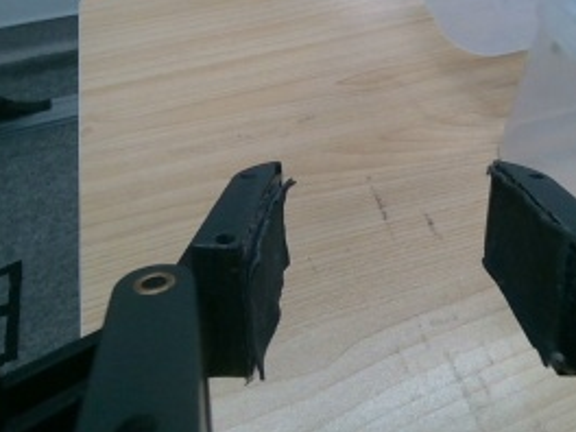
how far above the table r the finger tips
The tool tip's height over the table is 0.113 m.
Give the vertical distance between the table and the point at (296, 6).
Relative to the table, the height of the point at (296, 6) is 0.000 m.
